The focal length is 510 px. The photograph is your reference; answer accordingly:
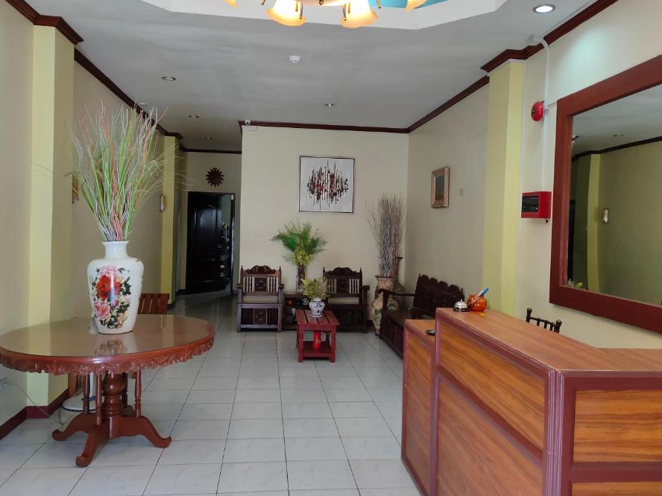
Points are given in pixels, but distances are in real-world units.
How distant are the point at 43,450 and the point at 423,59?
397 cm

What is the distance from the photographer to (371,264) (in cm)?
738

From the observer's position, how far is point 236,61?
4439 millimetres

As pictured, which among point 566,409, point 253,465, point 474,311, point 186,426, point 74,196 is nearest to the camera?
point 566,409

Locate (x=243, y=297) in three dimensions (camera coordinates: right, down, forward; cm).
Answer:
(-120, 68, 694)

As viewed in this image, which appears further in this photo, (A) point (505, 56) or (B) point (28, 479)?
(A) point (505, 56)

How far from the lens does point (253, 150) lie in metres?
7.10

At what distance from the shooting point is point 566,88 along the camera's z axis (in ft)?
11.1

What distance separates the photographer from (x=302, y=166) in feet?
23.6

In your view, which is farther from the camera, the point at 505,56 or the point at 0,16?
the point at 505,56

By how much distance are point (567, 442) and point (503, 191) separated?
288 centimetres

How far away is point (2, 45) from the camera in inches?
125

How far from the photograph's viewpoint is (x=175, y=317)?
368 centimetres

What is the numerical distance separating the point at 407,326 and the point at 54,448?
2.33 m

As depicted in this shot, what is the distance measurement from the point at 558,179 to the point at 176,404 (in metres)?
3.32

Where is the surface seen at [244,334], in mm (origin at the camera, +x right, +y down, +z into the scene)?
(-1133, 1141, 6688)

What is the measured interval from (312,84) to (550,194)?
2668 mm

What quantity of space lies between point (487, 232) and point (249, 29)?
2503 mm

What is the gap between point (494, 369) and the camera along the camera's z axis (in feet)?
6.00

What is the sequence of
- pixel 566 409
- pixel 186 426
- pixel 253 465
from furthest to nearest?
pixel 186 426, pixel 253 465, pixel 566 409

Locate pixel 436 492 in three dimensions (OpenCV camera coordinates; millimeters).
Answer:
(507, 1176, 2450)

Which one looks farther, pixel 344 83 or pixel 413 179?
pixel 413 179

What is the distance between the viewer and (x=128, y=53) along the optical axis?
4267 millimetres
